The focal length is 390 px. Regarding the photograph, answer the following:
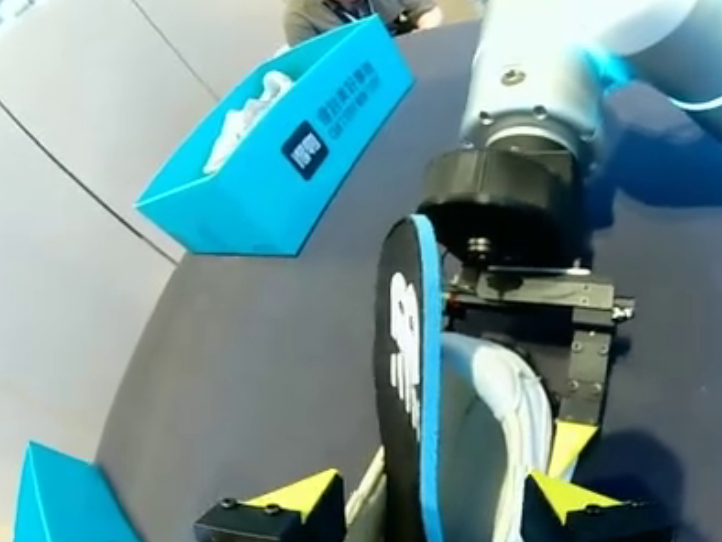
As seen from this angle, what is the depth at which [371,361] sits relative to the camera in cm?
30.8

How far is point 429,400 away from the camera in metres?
0.114

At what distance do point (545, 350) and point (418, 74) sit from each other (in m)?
0.546

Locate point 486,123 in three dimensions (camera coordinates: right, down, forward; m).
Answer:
(0.072, -0.092, 0.216)

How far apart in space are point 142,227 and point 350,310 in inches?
60.94

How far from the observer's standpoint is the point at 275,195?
41.8 centimetres

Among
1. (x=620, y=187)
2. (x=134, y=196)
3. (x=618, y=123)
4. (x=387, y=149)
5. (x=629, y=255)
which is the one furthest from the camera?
(x=134, y=196)

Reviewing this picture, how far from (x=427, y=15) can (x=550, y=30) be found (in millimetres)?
1315

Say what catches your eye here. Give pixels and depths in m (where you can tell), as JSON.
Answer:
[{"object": "insole", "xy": [404, 337]}, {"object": "shoe", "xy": [508, 425], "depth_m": 0.140}]

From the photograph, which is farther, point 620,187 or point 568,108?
point 620,187

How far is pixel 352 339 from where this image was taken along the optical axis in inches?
13.08

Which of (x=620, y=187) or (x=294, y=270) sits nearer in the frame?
(x=620, y=187)

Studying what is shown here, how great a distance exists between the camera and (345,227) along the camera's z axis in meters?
0.432

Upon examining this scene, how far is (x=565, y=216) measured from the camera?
156 millimetres

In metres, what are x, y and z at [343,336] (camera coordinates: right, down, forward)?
(-0.016, 0.057, 0.340)

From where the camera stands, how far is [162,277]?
1.631 m

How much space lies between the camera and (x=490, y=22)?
0.246 m

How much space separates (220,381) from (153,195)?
35.0cm
